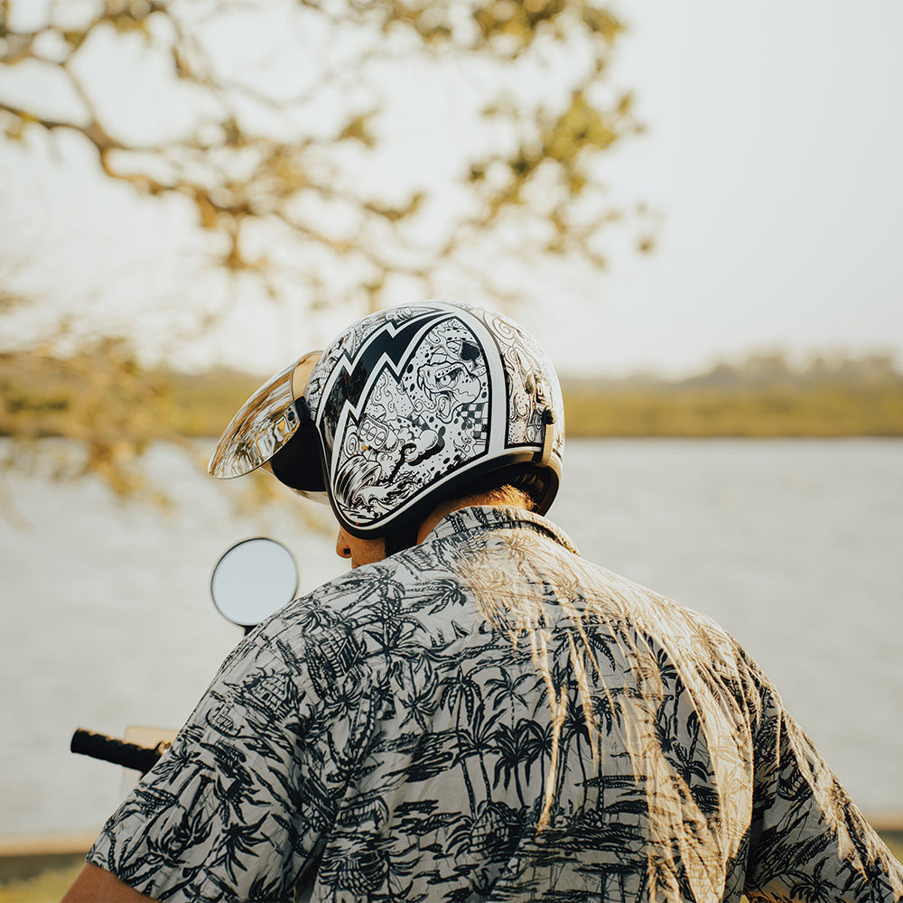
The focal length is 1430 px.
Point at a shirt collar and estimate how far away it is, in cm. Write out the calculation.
Location: (499, 523)
Edges: (442, 519), (570, 537)
Size in pixels = sqrt((570 - 442)^2 + (537 - 519)^2) = 129 px
Actual size: about 13.0 cm
Distance = focal length * actual size / size in pixels = 1430 * 13.0 / 129 = 144.1 cm
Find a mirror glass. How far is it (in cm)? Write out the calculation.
Location: (254, 581)
Edges: (219, 612), (287, 549)
Size in pixels = sqrt((287 - 219)^2 + (612 - 549)^2) = 93 px
Actual size: about 11.6 cm
Distance = focal length * actual size / size in pixels = 1430 * 11.6 / 93 = 178.4 cm
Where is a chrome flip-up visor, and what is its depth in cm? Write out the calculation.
Location: (264, 422)
Edges: (219, 476), (321, 351)
Size in pixels = sqrt((321 - 219)^2 + (476 - 351)^2) = 161 px
Actual size: about 18.8 cm
Distance = focal length * actual size / size in pixels = 1430 * 18.8 / 161 = 167.0 cm
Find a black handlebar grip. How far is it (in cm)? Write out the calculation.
Location: (116, 750)
Edges: (72, 740), (156, 760)
Size in pixels = sqrt((156 - 72)^2 + (760 - 740)^2) = 86 px
Actual size: about 9.3 cm
Distance = focal length * actual size / size in pixels = 1430 * 9.3 / 86 = 154.6 cm
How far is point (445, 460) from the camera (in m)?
1.48
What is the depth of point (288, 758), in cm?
125.1
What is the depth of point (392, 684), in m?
1.27
